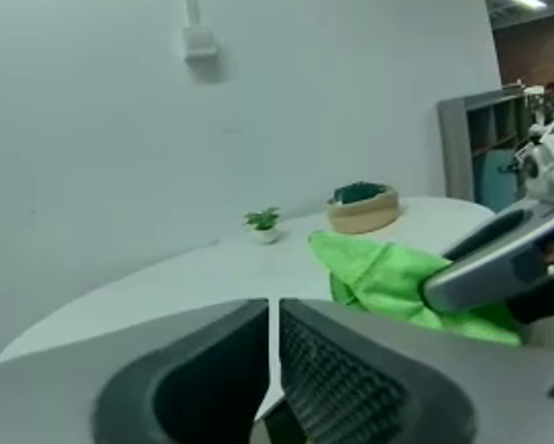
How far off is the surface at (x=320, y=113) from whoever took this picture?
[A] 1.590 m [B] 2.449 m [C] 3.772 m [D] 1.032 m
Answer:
[D]
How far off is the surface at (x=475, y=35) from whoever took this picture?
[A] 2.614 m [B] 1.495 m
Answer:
[B]
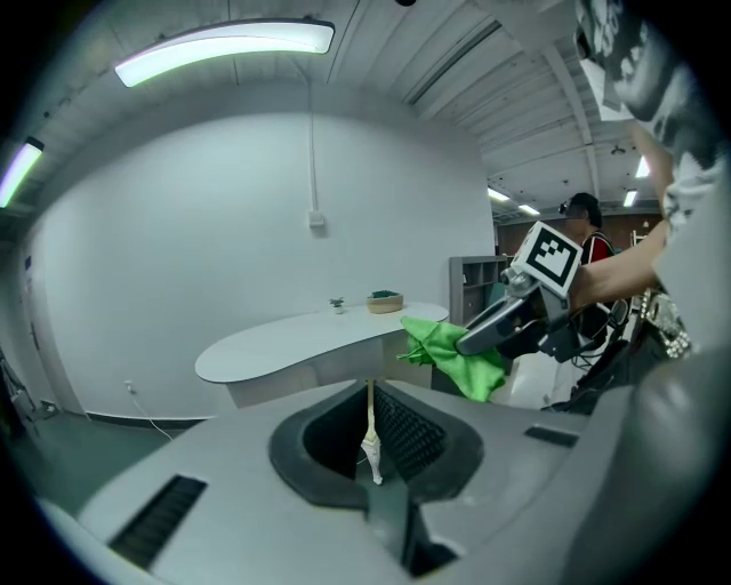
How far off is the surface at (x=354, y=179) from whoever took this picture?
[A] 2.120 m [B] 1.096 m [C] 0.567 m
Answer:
[B]
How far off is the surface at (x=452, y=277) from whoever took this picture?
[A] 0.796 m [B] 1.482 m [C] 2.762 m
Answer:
[B]
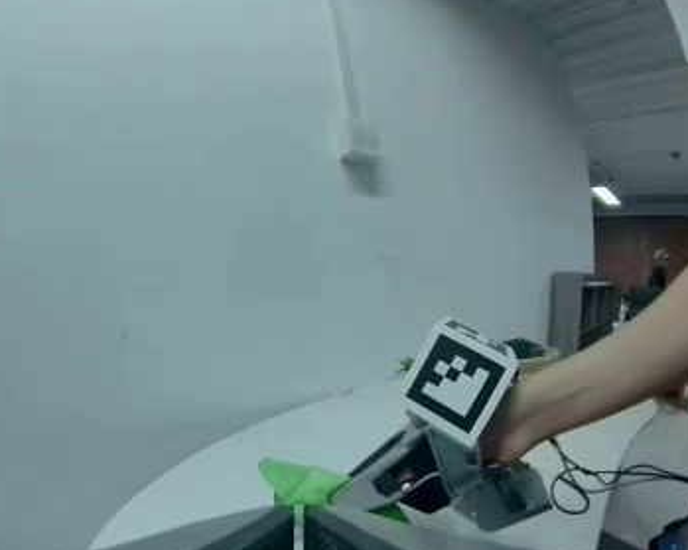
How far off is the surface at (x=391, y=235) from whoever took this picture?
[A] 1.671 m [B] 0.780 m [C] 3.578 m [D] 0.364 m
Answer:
[B]
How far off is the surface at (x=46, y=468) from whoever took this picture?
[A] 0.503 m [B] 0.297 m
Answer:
[B]
